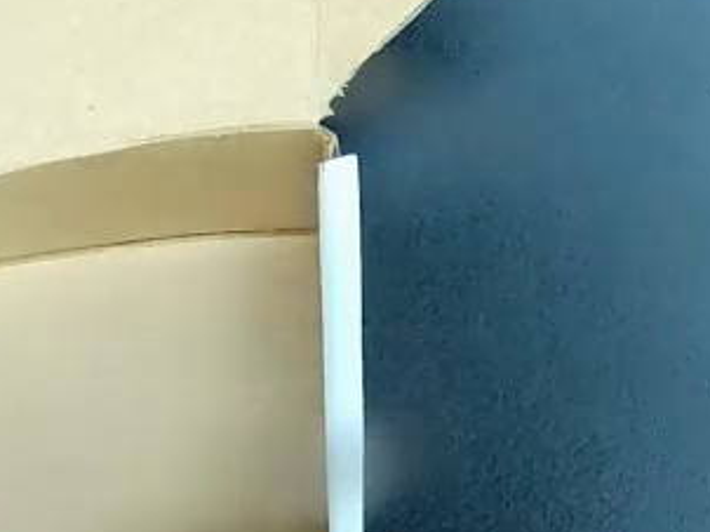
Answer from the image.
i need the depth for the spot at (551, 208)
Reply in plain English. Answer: The spot at (551, 208) is at a depth of 118 mm.
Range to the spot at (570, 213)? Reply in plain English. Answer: The distance from the camera to the spot at (570, 213) is 118 mm.
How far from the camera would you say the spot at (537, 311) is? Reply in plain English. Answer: In this image, the depth of the spot at (537, 311) is roughly 112 mm.
